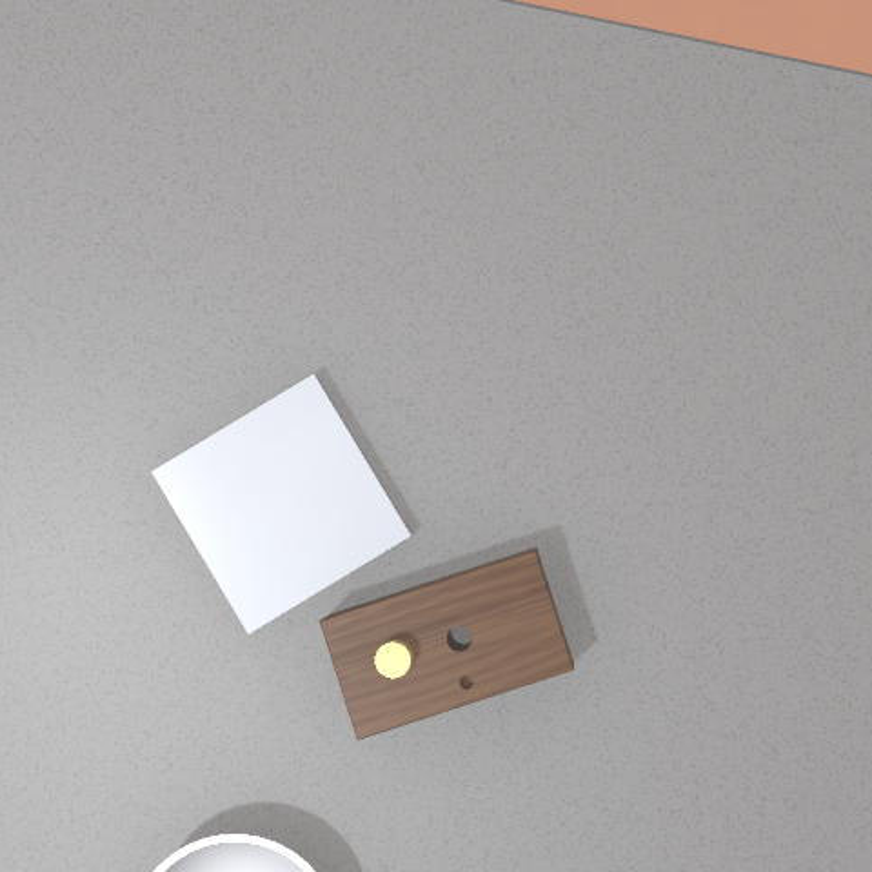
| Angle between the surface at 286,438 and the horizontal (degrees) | 0° |
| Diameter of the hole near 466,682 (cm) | 0.5 cm |
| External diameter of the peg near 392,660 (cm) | 1.3 cm |
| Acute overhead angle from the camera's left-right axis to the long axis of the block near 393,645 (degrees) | 18° |
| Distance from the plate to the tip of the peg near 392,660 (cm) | 0.9 cm |
